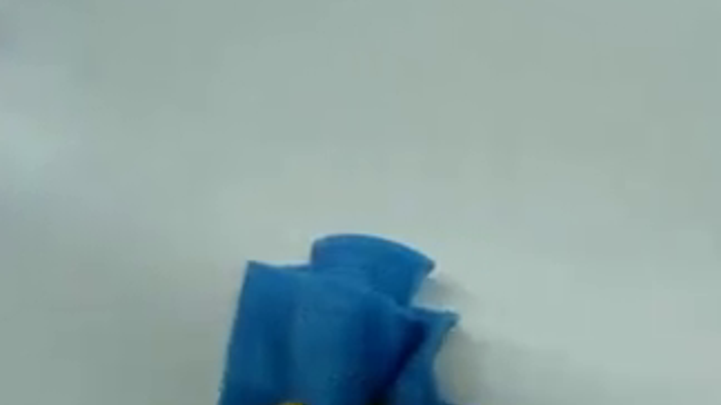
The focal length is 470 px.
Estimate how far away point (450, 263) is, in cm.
13.9
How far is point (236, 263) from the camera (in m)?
0.166
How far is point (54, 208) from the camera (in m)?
0.214
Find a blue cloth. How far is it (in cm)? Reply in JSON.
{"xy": [332, 334], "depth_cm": 10.8}
